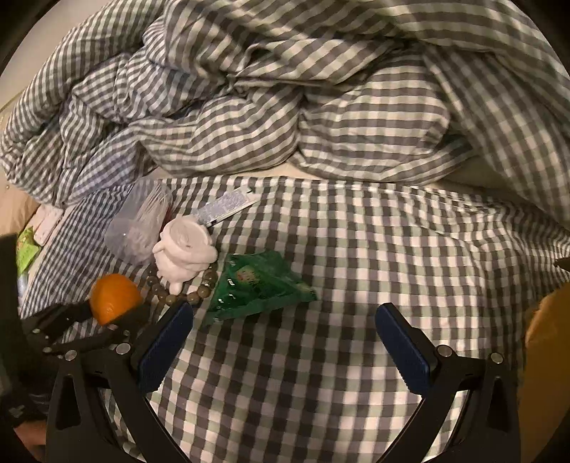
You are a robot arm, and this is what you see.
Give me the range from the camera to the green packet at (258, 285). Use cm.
14.8

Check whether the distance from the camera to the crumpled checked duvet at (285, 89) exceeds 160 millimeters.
Yes

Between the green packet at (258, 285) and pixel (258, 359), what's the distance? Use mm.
59

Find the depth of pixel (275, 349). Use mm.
151

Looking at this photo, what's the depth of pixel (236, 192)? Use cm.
24.8

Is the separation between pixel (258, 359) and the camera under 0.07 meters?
No

